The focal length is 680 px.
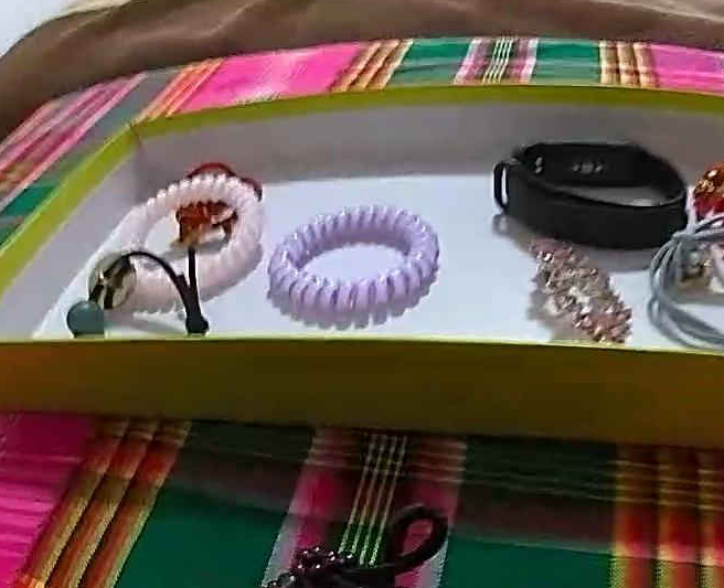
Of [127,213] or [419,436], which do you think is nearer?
[419,436]

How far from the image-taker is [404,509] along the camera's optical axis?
0.150m

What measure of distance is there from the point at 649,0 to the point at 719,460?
0.686 m

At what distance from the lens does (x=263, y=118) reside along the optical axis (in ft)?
0.935

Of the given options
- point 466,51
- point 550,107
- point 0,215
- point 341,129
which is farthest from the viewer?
point 466,51

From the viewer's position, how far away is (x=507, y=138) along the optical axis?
0.263 metres

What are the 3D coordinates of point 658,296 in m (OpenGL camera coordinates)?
(0.084, 0.002, -0.183)

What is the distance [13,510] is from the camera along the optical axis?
0.553 feet

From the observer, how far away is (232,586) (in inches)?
5.55

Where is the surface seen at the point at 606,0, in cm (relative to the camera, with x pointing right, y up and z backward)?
(26.1, 33.5, -66.7)

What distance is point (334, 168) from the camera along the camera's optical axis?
0.929 ft

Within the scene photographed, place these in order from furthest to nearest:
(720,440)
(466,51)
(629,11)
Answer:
(629,11), (466,51), (720,440)

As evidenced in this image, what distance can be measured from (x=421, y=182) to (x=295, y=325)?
0.089 m

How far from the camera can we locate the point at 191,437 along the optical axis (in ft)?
0.588

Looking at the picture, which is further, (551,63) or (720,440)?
(551,63)

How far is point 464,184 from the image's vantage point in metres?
0.256

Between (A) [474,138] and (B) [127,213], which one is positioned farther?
(B) [127,213]

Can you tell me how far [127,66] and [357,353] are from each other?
0.725 metres

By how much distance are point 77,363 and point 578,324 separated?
0.452ft

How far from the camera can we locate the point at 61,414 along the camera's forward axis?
0.195m

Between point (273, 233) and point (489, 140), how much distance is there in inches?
3.65

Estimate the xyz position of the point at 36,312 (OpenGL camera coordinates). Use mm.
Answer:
(-121, -3, -235)

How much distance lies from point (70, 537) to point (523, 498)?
11.6cm
